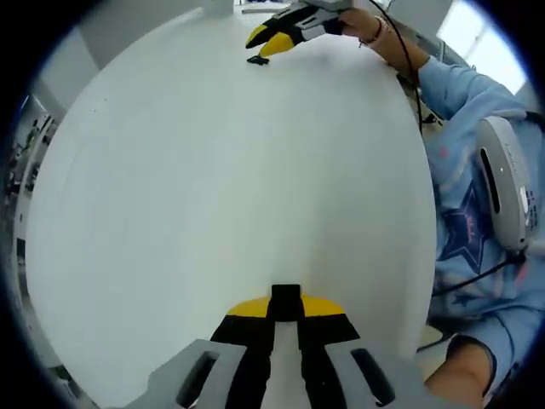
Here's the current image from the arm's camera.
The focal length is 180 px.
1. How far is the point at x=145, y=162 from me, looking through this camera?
Around 5.7 inches.
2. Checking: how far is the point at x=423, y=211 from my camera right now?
Around 5.6 inches.
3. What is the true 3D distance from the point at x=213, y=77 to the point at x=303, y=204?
Around 8.4 inches.
